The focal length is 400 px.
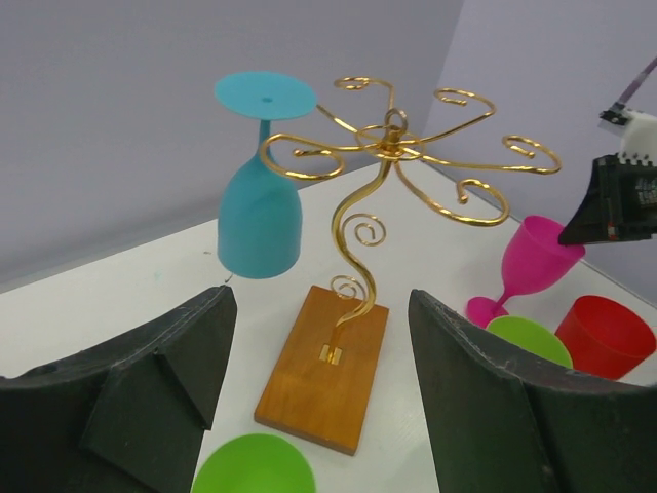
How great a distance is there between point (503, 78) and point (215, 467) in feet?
2.816

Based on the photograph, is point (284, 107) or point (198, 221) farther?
point (198, 221)

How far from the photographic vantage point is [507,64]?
80.6 centimetres

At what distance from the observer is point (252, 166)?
344 millimetres

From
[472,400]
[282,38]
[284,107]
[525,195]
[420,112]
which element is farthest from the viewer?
[420,112]

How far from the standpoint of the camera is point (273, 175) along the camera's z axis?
0.339 metres

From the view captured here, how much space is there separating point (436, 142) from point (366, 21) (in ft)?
1.257

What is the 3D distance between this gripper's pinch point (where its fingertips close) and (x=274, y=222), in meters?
0.213

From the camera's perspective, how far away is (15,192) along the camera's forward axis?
0.517 metres

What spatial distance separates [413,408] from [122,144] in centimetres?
53.4

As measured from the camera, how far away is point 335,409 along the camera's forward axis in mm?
461

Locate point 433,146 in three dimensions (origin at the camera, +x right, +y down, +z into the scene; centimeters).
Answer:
(25.6, -26.4, 101.7)

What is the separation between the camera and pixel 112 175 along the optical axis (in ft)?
1.926

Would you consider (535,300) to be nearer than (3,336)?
No

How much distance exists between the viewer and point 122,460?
72mm

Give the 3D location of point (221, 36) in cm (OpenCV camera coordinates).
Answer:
(-15.8, -30.3, 56.3)

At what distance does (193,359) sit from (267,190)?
24.6 centimetres

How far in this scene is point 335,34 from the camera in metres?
0.681

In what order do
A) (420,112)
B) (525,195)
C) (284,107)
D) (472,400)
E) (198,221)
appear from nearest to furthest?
(472,400), (284,107), (198,221), (525,195), (420,112)

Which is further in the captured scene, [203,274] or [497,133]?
[497,133]

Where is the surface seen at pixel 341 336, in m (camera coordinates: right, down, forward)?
(0.011, 0.114, 0.537)

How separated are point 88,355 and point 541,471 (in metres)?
0.088

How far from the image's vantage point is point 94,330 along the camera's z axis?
1.701ft

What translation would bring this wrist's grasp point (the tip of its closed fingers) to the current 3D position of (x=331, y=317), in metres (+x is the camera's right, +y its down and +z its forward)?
(0.002, 0.077, 0.409)

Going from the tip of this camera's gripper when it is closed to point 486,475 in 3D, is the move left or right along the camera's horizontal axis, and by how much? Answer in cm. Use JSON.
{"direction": "right", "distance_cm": 3.4}

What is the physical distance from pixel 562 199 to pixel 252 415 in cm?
72.0

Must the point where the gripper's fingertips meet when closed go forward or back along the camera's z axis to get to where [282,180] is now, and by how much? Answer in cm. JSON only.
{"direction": "forward", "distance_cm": 19.6}
